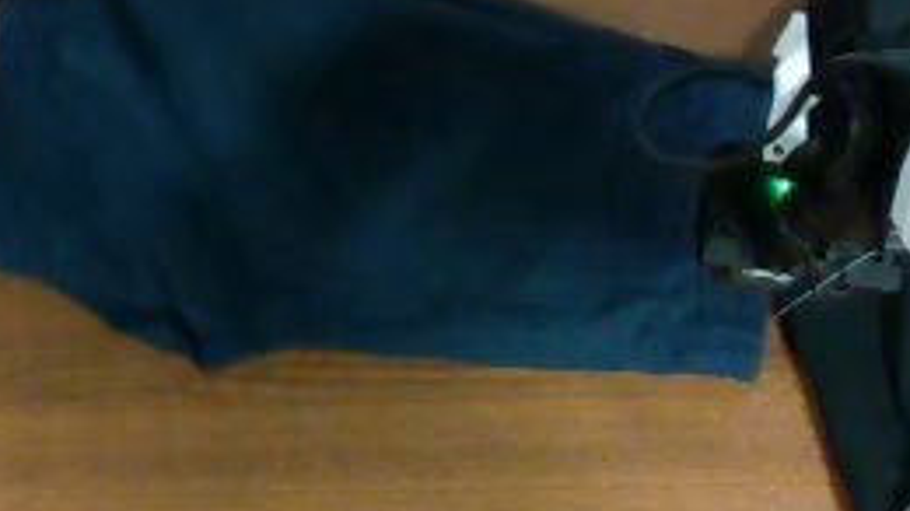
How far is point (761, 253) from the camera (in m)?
0.803
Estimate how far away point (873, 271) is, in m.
0.806
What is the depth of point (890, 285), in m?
0.806
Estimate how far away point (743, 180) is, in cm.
80.9
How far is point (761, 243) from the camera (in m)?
0.804
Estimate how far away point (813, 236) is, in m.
0.759
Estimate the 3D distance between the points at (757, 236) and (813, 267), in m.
0.031
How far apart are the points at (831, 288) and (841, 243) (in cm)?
7.0
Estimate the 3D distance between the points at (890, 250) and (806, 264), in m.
0.051
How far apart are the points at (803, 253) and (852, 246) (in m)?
0.028
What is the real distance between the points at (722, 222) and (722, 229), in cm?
0.4
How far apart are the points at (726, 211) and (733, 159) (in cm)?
2.8
